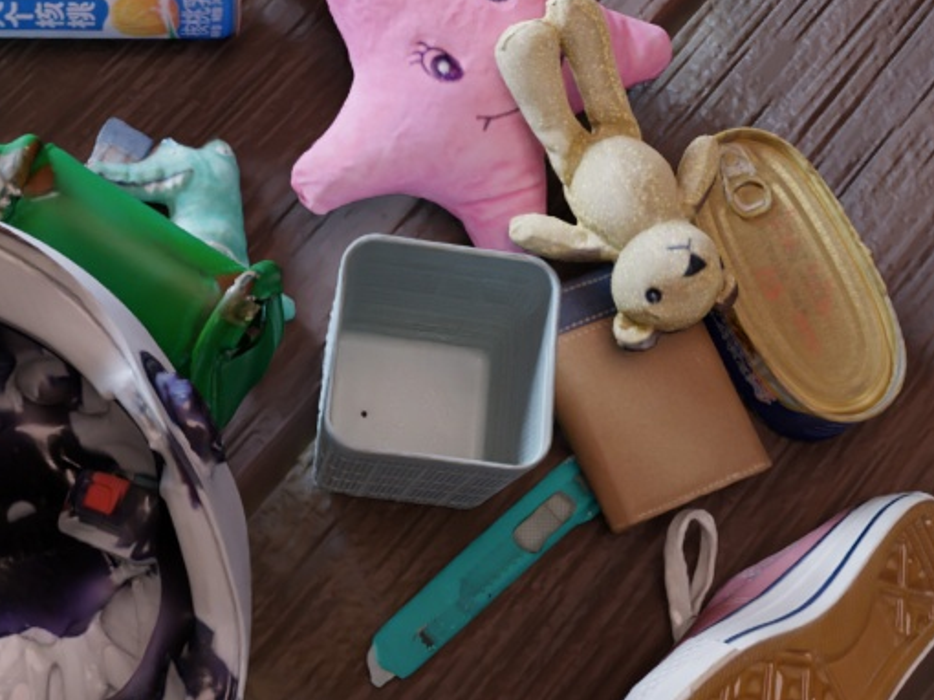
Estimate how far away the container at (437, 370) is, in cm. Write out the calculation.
Endpoints: (438, 242), (438, 507)
Real span: about 11.2 cm
Span in pixels = 507 - 242 = 265 px
Focal length: about 1680 px
Distance from the camera = focal length * real span / span in pixels = 1680 * 11.2 / 265 = 71.0 cm
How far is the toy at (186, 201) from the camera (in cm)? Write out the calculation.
Endpoints: (89, 159), (250, 262)
Real span: about 8.6 cm
Span in pixels = sqrt((250 - 89)^2 + (262 - 159)^2) = 191 px
Distance from the camera = focal length * real span / span in pixels = 1680 * 8.6 / 191 = 75.6 cm
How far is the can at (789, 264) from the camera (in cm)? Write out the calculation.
Endpoints: (720, 132), (851, 427)
Real span: about 15.1 cm
Span in pixels = sqrt((851 - 720)^2 + (427 - 132)^2) = 323 px
Distance from the camera = focal length * real span / span in pixels = 1680 * 15.1 / 323 = 78.5 cm
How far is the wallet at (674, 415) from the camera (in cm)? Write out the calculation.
Endpoints: (580, 275), (693, 502)
Real span: about 11.6 cm
Span in pixels = sqrt((693 - 580)^2 + (502 - 275)^2) = 254 px
Distance from the camera = focal length * real span / span in pixels = 1680 * 11.6 / 254 = 76.7 cm
